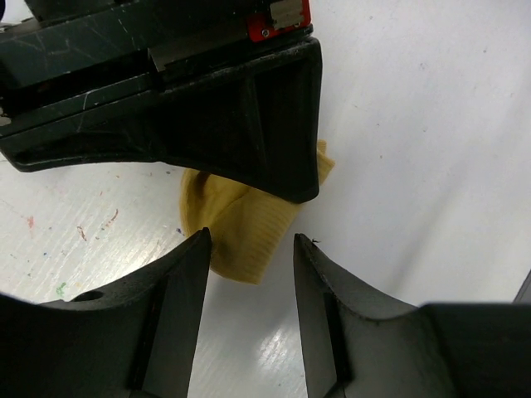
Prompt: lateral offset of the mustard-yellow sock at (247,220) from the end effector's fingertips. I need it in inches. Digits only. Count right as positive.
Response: -0.1

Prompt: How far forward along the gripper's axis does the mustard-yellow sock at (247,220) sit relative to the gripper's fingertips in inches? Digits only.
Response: 0.5

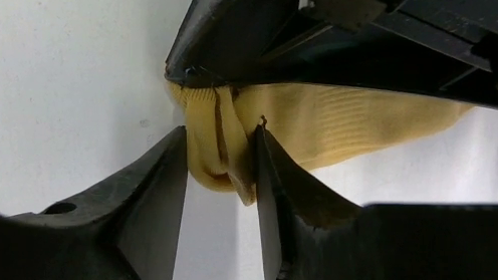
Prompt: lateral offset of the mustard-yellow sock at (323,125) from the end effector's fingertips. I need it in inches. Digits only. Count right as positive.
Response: +1.6

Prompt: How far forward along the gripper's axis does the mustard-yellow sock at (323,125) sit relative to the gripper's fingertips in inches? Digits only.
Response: 0.4

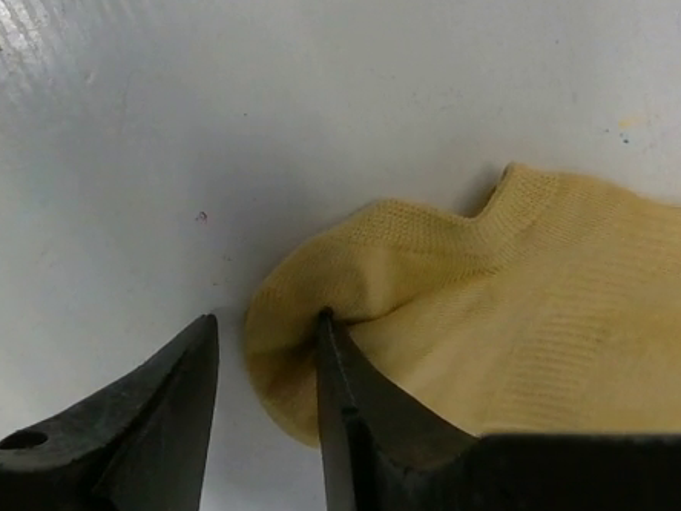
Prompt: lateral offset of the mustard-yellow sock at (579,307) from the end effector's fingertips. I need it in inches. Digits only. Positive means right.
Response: +3.2

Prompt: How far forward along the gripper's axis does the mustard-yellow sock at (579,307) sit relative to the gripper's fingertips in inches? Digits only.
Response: 0.4

